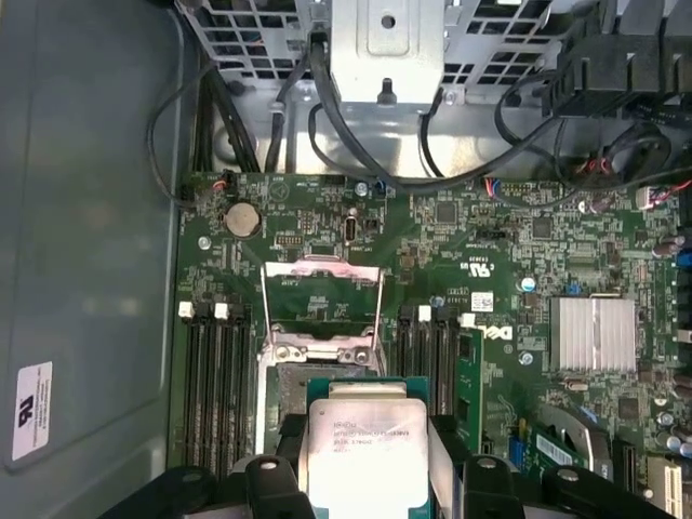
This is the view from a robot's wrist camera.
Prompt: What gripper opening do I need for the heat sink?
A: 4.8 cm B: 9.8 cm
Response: A

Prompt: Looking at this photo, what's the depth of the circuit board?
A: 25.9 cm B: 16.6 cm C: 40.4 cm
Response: A

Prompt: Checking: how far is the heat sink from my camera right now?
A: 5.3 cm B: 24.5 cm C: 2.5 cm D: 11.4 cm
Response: B

